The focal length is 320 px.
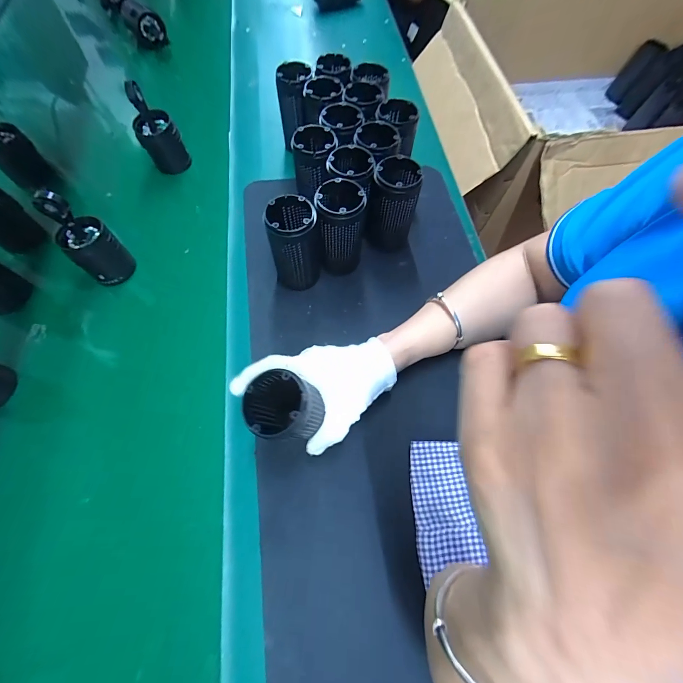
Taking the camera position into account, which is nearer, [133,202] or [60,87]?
[60,87]

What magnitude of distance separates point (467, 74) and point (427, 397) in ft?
1.755

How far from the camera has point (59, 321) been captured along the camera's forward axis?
0.489 meters

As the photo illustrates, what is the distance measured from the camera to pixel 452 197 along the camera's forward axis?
1.610 feet

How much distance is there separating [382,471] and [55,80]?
1452 mm

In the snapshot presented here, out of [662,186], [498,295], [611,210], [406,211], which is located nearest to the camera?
[662,186]

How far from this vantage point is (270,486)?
323mm

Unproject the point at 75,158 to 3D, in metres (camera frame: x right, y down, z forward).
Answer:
(-0.923, -0.635, 1.122)

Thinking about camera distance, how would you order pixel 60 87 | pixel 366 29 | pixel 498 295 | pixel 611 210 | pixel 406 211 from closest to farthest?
pixel 611 210
pixel 498 295
pixel 406 211
pixel 366 29
pixel 60 87

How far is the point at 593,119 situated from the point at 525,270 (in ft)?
2.431

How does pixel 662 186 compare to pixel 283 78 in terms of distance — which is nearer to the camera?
pixel 662 186

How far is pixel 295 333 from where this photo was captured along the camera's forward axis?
38.5 centimetres

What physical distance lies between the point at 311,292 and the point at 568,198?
394 millimetres

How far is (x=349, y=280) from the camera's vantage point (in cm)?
41.7

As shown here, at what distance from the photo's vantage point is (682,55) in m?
0.731

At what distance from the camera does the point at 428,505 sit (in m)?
0.301

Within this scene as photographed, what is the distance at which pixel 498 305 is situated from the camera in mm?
333

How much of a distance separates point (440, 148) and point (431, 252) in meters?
0.205

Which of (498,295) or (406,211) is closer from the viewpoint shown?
(498,295)

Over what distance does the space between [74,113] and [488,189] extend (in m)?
1.315

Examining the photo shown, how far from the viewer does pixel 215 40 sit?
1.095 m

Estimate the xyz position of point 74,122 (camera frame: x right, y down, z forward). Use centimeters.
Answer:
(-87.7, -72.0, 106.4)

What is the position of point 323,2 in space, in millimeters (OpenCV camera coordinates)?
(-39, -740, 709)
